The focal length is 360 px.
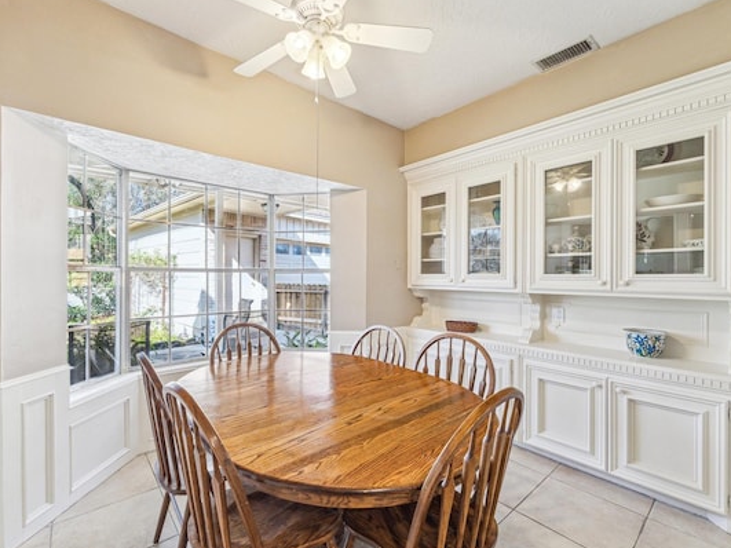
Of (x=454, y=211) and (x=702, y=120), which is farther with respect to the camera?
(x=454, y=211)

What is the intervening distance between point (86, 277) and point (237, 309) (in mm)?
1208

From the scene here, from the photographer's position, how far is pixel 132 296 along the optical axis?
8.77 ft

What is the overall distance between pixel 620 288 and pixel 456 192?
1473 millimetres

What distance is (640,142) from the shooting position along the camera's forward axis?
2285 mm

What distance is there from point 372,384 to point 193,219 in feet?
7.13

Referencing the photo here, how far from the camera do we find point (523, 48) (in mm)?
2456

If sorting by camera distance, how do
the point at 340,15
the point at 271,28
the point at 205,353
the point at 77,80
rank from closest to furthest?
the point at 340,15 → the point at 77,80 → the point at 271,28 → the point at 205,353

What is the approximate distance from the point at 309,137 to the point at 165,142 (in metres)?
1.13

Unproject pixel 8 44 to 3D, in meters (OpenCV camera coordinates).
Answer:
(-1.73, -1.11, 1.68)

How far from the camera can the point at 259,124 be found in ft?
8.67

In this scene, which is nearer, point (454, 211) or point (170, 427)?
point (170, 427)

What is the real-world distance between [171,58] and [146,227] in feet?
4.11

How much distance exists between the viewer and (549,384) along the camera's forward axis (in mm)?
2608

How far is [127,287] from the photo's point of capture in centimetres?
263

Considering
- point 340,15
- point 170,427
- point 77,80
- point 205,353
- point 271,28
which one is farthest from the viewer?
point 205,353

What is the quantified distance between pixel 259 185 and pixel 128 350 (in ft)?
5.54

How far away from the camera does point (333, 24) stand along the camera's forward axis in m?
1.62

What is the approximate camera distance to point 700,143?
210 centimetres

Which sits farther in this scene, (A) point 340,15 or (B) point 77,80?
(B) point 77,80

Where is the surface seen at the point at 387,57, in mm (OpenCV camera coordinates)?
(145, -1504, 2506)

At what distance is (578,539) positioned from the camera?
189cm

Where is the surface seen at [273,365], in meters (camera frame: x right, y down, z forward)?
(-0.59, 0.58, 2.22)
